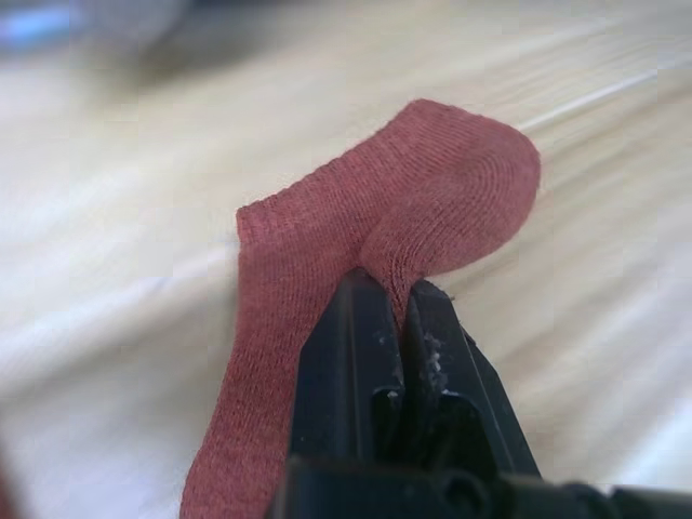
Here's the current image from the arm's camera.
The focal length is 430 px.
(1) Which is closest to the camera between pixel (569,163) and pixel (214,311)?
Solution: pixel (214,311)
(2) Please tell me the depth of pixel (273,391) as seen from the camera. No need to be exact.
Solution: 0.09 metres
(3) How much distance separates the camera from pixel (382,150)? No need to be exact.
Solution: 0.13 metres
(4) What's the distance from my viewpoint to pixel (436,458)? No need to be exact.
Solution: 0.06 metres
(5) How far from the camera would you say pixel (241,279) is? No need to be exact.
Solution: 0.11 metres
